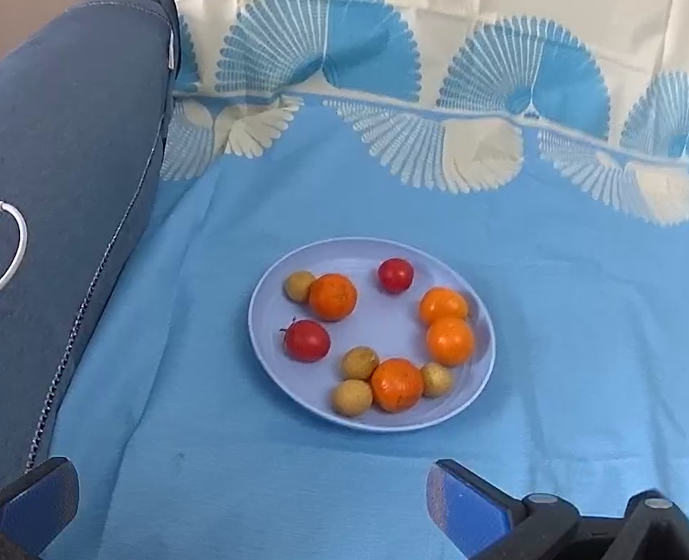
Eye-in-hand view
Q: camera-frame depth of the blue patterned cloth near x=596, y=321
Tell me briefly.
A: It's about 46.8 cm away.
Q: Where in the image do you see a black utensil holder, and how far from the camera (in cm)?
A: I can't find the black utensil holder in this picture.
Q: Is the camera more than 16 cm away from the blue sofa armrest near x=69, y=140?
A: yes
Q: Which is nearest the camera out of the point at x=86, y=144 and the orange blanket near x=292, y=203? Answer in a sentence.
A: I can't tell, because I don't see any orange blanket.
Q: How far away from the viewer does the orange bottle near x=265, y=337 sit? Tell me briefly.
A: I can't find the orange bottle in this picture.
